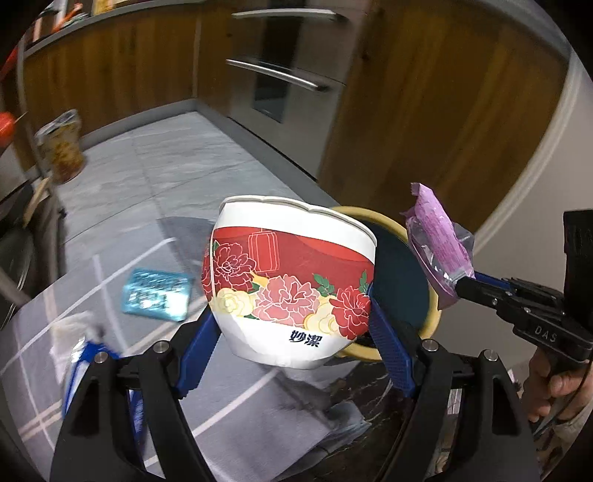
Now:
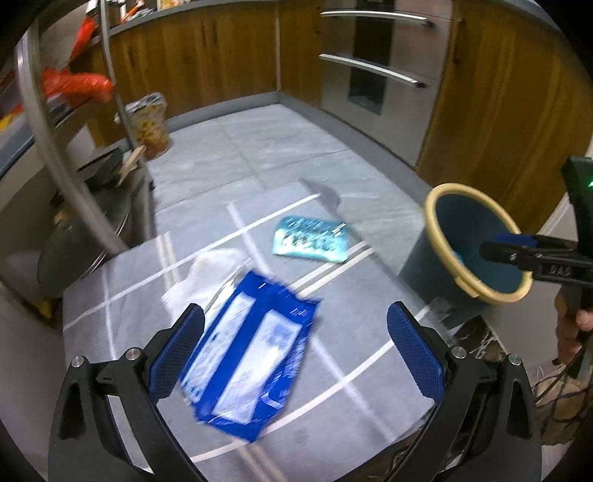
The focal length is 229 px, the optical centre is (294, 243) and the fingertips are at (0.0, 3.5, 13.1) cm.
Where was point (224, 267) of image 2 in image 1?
[76, 333]
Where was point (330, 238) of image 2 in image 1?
[171, 294]
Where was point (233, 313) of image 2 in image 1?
[80, 377]
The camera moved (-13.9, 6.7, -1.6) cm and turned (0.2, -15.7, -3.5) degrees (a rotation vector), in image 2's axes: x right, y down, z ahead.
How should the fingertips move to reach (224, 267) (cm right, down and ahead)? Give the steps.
Match in image 1: (76, 333)
Lens distortion: too large to triangulate
Estimated depth ≈ 23.5 cm
Right of the camera ≈ -7.4 cm
Down from the camera ≈ 2.6 cm
Offset = (right, down, depth) - fingertips = (-7.4, 2.6, 23.5) - (0.0, 3.5, 13.1) = (-7.4, -0.9, 10.4) cm
If I closed now, would that point be between the fingertips? no
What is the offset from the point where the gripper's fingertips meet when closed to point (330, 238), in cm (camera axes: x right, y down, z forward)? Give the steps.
Match in image 1: (171, 294)
Lens distortion: too large to triangulate
Estimated depth ≈ 31.3 cm
Right of the camera ≈ 5.1 cm
Down from the camera ≈ -0.7 cm
Offset = (right, down, depth) - fingertips = (5.1, -0.7, 31.3) - (0.0, 3.5, 13.1) = (5.1, -4.2, 18.2) cm
If I closed now, would that point be between the fingertips? no
